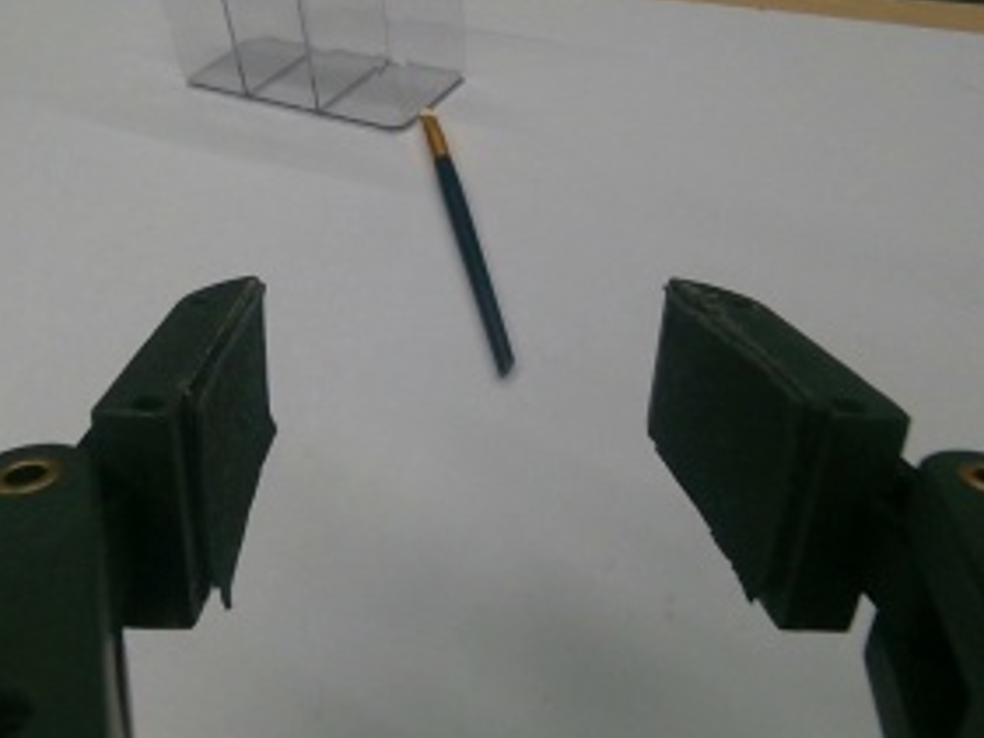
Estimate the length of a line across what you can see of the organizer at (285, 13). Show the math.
Real span ≈ 13.4 cm
Opposite edges: (166, 13), (460, 13)
Span in pixels = 460 − 166 = 294 px
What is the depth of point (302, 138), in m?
0.322
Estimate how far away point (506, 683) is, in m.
0.154
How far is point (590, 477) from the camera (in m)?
0.188
